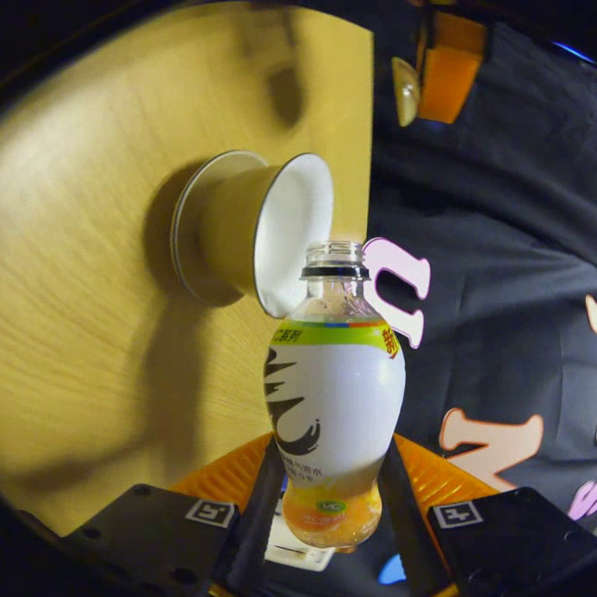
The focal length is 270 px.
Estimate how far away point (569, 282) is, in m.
0.72
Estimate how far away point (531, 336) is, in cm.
64.7
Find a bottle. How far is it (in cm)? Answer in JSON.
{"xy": [334, 367], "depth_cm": 8.4}
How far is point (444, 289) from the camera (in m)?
0.77
